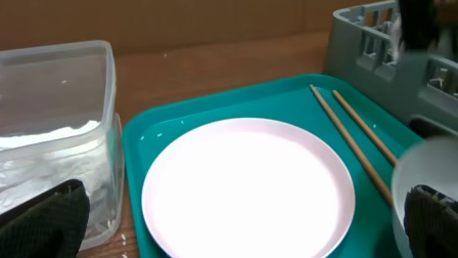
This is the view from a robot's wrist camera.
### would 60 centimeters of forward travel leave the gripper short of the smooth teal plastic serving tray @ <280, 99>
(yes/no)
No

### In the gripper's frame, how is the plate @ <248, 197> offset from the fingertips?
Move the gripper 0.1 centimeters to the right, 15.6 centimeters down and 15.4 centimeters forward.

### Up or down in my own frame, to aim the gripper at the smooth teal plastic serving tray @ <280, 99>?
Shift down.

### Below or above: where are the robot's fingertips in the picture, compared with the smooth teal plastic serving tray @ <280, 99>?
In the picture, the robot's fingertips are below the smooth teal plastic serving tray @ <280, 99>.

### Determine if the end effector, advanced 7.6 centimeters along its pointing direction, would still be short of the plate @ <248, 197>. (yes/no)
Yes

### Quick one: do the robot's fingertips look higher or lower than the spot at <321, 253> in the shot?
The robot's fingertips are higher in the shot.

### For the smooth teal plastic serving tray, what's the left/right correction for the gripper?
Probably 4.3 centimeters to the right.

